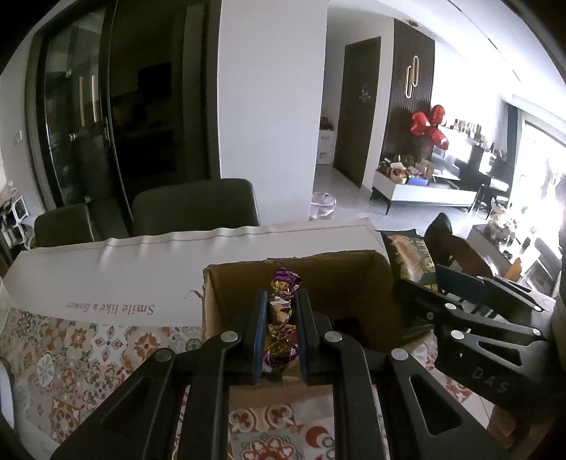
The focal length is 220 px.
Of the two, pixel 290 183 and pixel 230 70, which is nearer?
pixel 230 70

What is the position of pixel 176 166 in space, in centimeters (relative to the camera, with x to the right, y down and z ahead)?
(-71.2, -50.7, 131.3)

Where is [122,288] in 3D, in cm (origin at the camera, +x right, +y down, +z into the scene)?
(-35.2, 10.6, 38.2)

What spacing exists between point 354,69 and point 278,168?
2.396 meters

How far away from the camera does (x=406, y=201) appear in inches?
83.47

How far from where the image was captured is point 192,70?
35.65 inches

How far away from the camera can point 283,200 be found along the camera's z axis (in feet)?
4.719

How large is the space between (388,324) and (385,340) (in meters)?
0.028

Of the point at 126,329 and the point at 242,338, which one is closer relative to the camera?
the point at 242,338

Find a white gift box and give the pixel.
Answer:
(106, 276)

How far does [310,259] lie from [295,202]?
4.053 feet

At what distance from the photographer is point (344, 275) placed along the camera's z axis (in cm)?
29.7

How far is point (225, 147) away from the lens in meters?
1.129

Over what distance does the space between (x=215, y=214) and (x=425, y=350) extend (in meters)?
0.597

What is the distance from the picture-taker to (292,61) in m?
0.893

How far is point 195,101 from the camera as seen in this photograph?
1.036m

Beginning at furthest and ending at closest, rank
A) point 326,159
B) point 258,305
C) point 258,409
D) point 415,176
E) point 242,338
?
1. point 326,159
2. point 415,176
3. point 258,409
4. point 258,305
5. point 242,338

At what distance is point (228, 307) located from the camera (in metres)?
0.292
